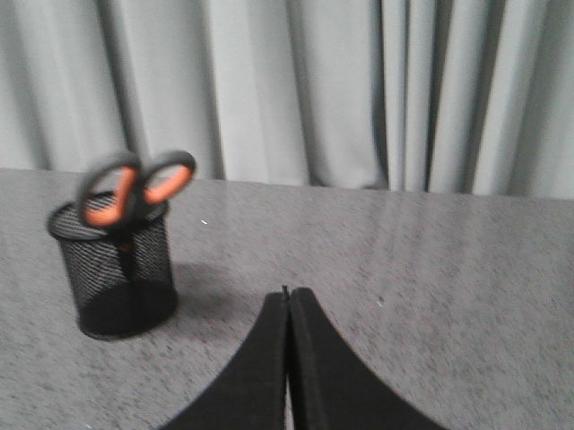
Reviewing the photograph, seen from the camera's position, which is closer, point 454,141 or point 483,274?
point 483,274

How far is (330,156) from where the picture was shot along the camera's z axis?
0.662 m

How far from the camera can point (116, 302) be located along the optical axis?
332 mm

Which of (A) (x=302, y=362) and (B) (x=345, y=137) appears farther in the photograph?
(B) (x=345, y=137)

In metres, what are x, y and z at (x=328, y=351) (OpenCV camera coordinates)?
(0.007, 0.027, 0.082)

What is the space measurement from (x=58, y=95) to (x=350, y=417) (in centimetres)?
76.3

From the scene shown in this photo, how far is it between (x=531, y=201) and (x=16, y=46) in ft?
2.544

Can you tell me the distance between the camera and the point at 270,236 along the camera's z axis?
1.645 feet

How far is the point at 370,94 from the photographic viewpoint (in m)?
0.605

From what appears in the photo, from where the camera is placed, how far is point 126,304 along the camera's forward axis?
33.5 cm

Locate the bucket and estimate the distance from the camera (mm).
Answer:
(117, 279), 324 mm

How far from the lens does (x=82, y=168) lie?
0.726m

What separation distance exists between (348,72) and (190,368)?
0.438 m

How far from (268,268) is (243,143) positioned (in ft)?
0.847

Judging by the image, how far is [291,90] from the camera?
1.989ft

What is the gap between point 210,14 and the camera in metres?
0.589

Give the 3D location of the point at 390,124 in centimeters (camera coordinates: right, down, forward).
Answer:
(13.6, -11.0, 59.7)

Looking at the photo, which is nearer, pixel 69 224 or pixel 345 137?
pixel 69 224
